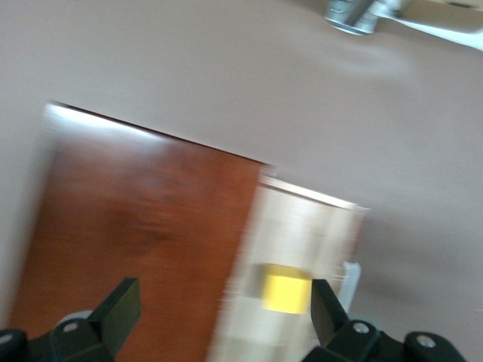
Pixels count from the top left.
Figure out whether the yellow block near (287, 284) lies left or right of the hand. Right.
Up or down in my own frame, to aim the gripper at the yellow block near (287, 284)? Down.
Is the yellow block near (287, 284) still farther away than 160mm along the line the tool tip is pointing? Yes.
